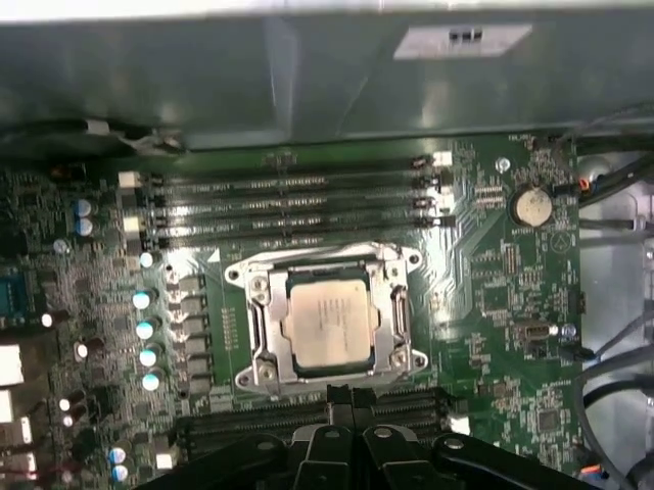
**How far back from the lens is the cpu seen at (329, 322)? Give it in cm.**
21 centimeters

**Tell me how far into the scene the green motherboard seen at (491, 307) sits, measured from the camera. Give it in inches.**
9 inches

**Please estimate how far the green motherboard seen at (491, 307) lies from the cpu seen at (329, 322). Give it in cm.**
9 centimeters

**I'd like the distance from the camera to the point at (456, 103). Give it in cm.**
16 centimeters

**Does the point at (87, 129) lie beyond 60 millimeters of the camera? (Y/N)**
Y

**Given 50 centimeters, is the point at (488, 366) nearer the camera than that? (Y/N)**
Y

